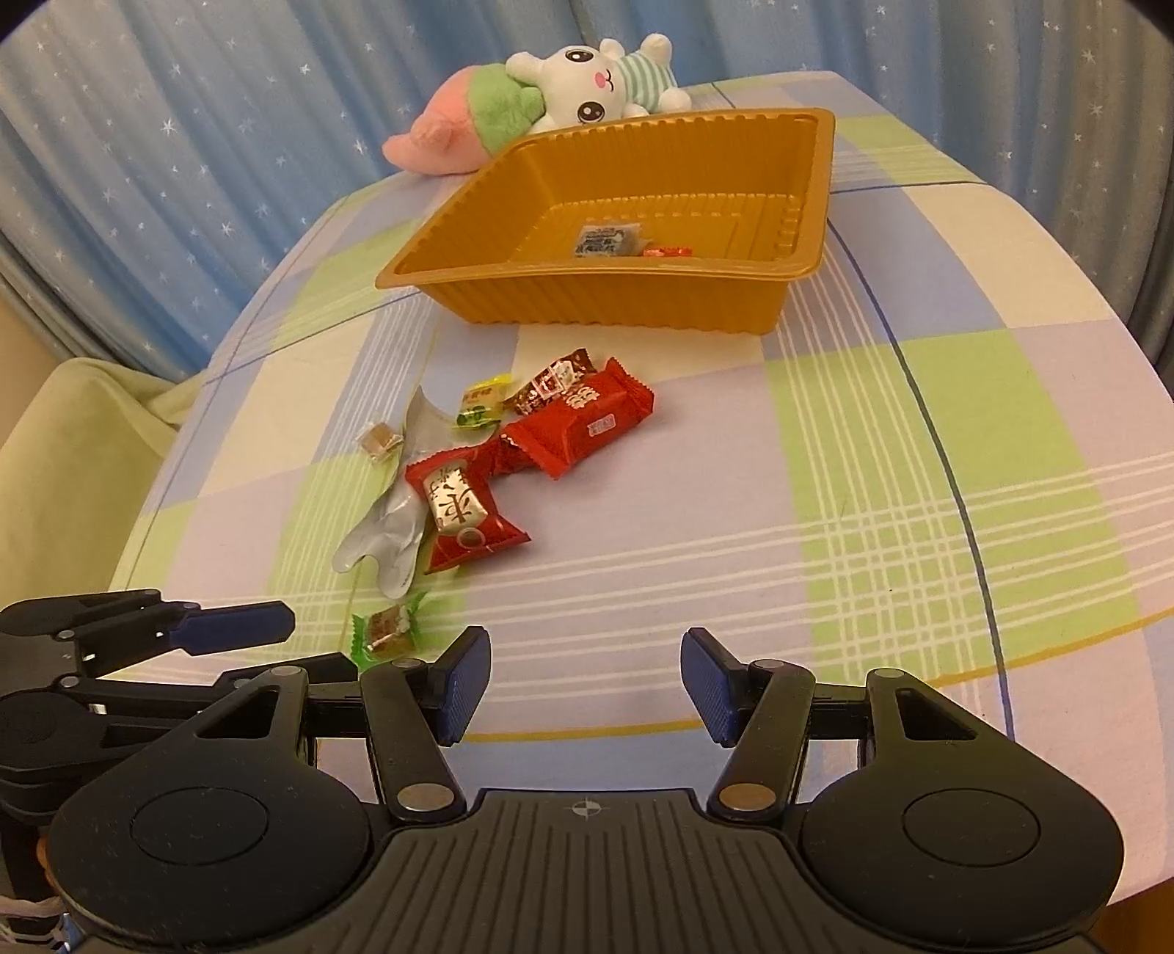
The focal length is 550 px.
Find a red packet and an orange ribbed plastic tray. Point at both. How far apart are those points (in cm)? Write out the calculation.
Red packet: at (609, 402), depth: about 24.8 cm
Orange ribbed plastic tray: at (731, 183), depth: about 35.1 cm
Difference in the image plane: about 21.9 cm
Depth difference = 35.1 - 24.8 = 10.3 cm
Total distance = sqrt(difference in the image plane^2 + depth difference^2) = sqrt(21.9^2 + 10.3^2) = 24.2 cm
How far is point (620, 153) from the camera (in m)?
0.369
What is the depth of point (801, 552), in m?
0.207
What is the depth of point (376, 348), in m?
0.402
